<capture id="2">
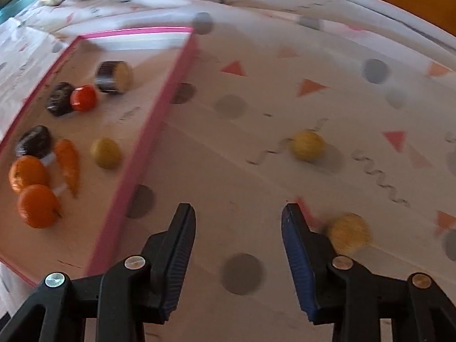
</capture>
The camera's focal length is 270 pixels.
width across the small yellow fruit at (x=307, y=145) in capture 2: 0.029 m.
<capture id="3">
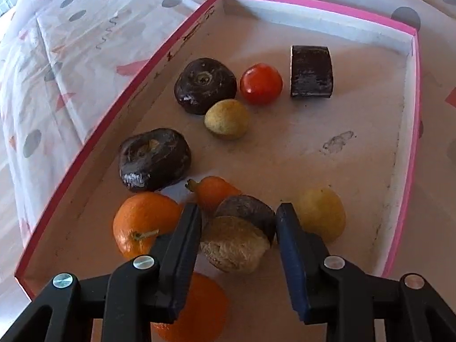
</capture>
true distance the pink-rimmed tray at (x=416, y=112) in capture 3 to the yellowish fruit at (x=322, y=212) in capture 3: 0.087 m.
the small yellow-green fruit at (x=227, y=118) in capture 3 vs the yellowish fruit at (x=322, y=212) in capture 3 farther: The small yellow-green fruit.
